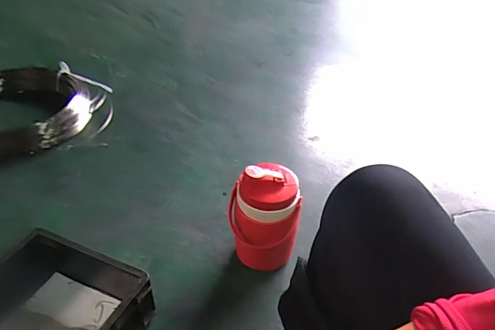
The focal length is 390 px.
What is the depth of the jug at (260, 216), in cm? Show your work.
Opposite edges: (264, 162), (264, 271)
Physical size ≈ 21.1 cm
Size in the image = 271 − 162 = 109 px
Depth = focal length × physical size / size in the image = 390 × 21.1 / 109 = 75.5 cm
